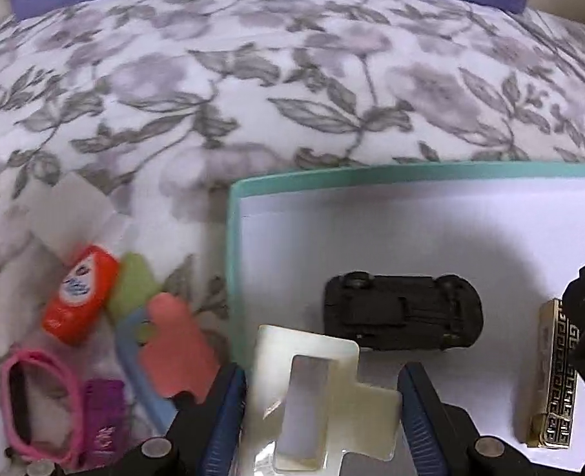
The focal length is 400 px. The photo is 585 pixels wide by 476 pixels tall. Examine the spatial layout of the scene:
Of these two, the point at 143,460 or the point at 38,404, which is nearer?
the point at 143,460

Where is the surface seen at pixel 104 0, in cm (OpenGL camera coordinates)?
(-20.1, 25.5, -33.3)

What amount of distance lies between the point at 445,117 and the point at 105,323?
248 mm

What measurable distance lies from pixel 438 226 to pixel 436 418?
144 millimetres

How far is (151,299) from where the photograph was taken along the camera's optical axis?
17.2 centimetres

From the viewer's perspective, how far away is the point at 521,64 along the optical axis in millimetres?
294

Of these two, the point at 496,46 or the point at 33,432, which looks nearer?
the point at 33,432

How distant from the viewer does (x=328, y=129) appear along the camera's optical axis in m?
0.243

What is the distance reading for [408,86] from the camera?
0.872 ft

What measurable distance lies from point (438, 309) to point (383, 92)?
6.49 inches

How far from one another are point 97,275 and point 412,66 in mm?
259

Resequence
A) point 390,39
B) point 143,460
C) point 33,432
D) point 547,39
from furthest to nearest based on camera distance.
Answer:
point 547,39 → point 390,39 → point 33,432 → point 143,460

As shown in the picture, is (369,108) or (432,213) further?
(369,108)

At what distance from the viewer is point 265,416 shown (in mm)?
104

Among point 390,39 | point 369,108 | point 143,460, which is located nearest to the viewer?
point 143,460

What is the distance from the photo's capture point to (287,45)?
284 mm

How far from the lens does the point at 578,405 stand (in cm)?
16.2

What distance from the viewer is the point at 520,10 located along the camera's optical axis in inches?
13.28

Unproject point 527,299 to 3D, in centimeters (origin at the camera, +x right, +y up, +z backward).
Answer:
(13.1, -3.2, -19.1)

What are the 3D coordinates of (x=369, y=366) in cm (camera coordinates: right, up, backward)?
(3.6, -6.0, -17.6)

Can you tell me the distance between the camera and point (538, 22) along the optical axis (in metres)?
0.343

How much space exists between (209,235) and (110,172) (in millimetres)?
82

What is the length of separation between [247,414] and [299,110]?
0.648ft
